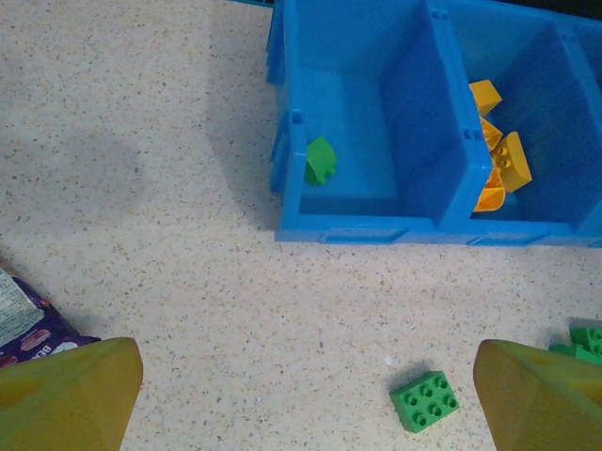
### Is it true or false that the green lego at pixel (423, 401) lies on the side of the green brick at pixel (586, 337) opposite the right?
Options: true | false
true

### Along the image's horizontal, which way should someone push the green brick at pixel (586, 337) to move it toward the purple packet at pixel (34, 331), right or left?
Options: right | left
left

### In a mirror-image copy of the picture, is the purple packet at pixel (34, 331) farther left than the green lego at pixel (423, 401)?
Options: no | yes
no

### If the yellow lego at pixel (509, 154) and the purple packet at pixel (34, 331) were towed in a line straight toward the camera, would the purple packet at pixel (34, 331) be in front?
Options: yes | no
yes

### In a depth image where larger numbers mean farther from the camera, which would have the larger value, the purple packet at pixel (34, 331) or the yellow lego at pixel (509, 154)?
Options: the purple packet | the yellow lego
the yellow lego

